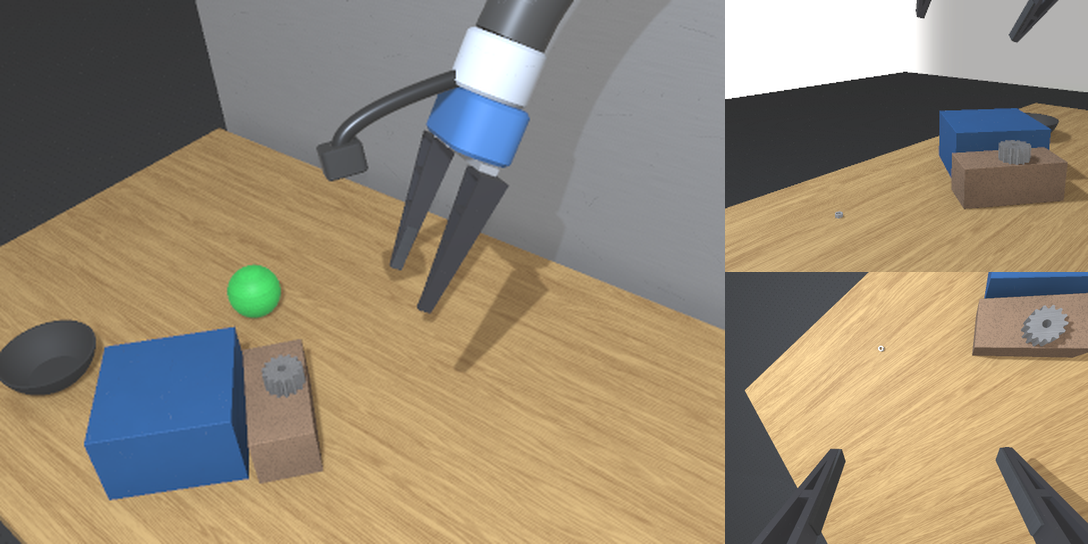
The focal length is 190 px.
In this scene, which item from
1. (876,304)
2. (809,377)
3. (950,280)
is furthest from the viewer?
(809,377)

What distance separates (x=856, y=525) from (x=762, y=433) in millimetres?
1325

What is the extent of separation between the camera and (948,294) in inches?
12.97

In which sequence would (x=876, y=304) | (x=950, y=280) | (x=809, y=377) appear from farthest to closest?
(x=809, y=377)
(x=876, y=304)
(x=950, y=280)

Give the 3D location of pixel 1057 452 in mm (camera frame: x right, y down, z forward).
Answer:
(240, 71, 301)

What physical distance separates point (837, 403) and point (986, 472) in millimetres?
319

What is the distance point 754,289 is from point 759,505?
1543 mm

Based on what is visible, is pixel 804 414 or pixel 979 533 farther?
pixel 804 414

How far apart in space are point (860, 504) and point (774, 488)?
1.335 m

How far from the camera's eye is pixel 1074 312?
0.236m

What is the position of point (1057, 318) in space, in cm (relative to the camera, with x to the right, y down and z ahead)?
(17.8, -10.5, 22.3)

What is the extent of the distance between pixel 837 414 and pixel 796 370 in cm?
14.0

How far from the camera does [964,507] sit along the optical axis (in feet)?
1.131

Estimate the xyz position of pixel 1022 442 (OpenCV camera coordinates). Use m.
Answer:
(0.191, 0.057, 0.313)

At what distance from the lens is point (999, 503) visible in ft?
1.078

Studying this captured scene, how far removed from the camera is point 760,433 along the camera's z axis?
1.366m

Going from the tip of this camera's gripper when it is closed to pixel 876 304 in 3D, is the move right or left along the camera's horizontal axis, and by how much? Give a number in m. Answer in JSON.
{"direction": "left", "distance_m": 0.066}

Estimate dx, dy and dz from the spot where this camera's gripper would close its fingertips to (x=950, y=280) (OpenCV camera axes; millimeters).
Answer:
(69, -248, 216)

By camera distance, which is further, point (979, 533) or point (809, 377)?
point (809, 377)

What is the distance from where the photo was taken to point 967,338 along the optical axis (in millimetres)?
326

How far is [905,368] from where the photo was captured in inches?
14.10

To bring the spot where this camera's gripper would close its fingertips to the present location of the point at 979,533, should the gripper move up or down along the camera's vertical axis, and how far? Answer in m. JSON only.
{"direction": "down", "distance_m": 0.199}

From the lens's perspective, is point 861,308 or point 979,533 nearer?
point 979,533

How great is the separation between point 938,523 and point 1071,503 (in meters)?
0.219

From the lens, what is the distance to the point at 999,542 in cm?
33.2

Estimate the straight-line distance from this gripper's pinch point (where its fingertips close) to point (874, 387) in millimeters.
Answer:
284

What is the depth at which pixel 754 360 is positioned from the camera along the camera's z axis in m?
1.337
